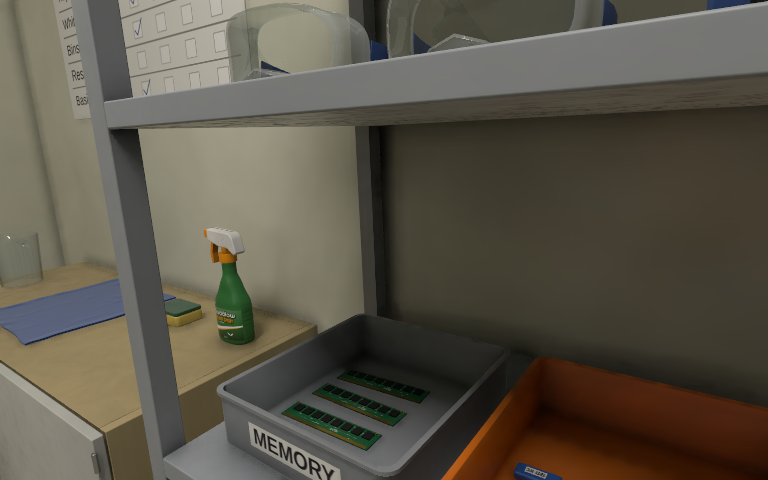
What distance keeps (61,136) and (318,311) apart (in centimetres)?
116.9

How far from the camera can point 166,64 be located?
1.104 meters

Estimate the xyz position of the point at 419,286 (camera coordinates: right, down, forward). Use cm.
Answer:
(6.3, 8.2, 81.7)

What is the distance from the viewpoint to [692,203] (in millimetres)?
561

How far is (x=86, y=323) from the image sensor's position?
1.034m

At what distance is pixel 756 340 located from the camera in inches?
21.73

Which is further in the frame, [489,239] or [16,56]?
[16,56]

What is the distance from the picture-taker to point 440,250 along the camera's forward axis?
2.551 feet

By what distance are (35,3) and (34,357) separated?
117.2 centimetres

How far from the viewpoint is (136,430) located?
2.247 feet

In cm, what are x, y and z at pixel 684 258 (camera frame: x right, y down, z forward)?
(37.4, 2.3, 57.7)

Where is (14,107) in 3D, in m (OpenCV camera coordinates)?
(-1.234, -0.442, 1.549)

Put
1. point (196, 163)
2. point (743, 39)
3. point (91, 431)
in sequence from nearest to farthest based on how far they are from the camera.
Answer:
point (743, 39) < point (91, 431) < point (196, 163)

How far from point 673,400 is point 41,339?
3.672 feet

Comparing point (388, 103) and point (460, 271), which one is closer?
point (388, 103)

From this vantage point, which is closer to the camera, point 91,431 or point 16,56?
point 91,431

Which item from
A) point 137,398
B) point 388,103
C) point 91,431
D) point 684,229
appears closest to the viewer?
point 388,103

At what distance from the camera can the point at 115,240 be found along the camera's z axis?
1.549ft

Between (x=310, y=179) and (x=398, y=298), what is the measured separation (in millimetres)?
292

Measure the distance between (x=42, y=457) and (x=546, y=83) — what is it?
981 mm

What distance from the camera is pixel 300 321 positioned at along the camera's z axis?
1.011 m

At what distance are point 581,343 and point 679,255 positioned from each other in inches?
7.12

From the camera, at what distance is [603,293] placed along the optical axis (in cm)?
64.1
